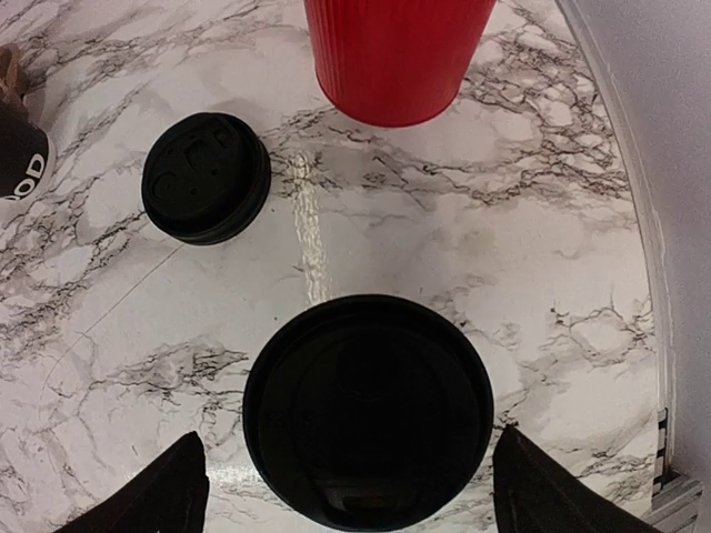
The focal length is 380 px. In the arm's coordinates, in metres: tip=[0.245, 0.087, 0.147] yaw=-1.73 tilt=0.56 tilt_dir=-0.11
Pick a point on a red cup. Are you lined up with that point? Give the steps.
Red cup: at (393, 58)
Where the gripper would land: (351, 429)
Offset right in the picture ≈ 0.021 m
Offset up in the picture ≈ 0.158 m
Picture right, in the arm's axes = (cos(yaw), sin(yaw)) = (cos(-1.73), sin(-1.73)) = (-0.159, -0.987)
Picture up, in the arm's axes = (-sin(yaw), cos(yaw)) = (0.987, -0.159)
Move = offset right · picture right + offset up · picture up = 0.021 · (-0.159, -0.987) + 0.158 · (0.987, -0.159) = (0.153, -0.046) m
Target = tip + move = (0.245, 0.087) + (0.153, -0.046) = (0.398, 0.041) m
Distance to move = √(0.153² + (-0.046)²) = 0.160 m
Lined up (within 0.02 m)? 0.160 ≥ 0.02, so no
